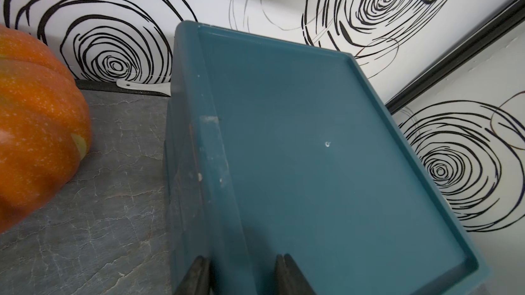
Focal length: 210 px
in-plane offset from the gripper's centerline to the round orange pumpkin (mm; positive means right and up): -183, 27
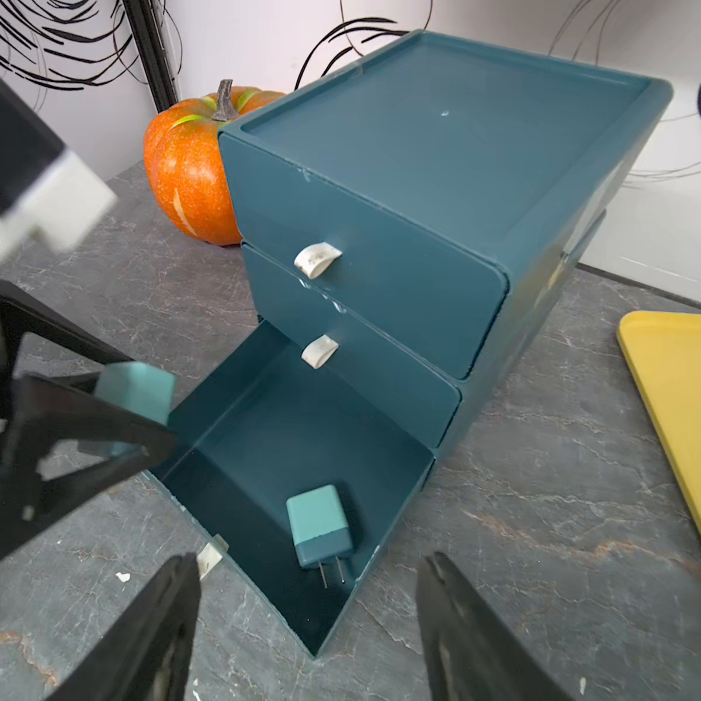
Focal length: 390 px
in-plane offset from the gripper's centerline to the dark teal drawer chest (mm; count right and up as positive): 55, 71
